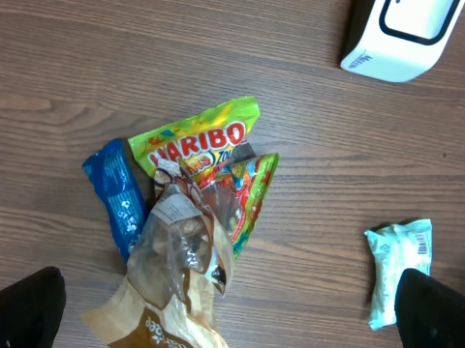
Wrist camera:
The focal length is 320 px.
**Question:** Identify whether the pale green packet at (x=400, y=242) is left or right of the gripper in the image.
**Answer:** Right

**Question:** How far away is the blue packet at (x=107, y=169) from the hand's fingertips? Round it.
**Answer:** ~9in

**Question:** From the end effector's own viewpoint, up or down to point at the brown packet at (x=157, y=314)?
**Answer:** Down

**Question:** how much do we shift the wrist sideways to center the fingers on the brown packet at (x=157, y=314)
Round it.
**Answer:** Left by 2in

**Question:** What forward advance puts the fingertips level with the pale green packet at (x=400, y=242)? Round it.
**Answer:** ~9in

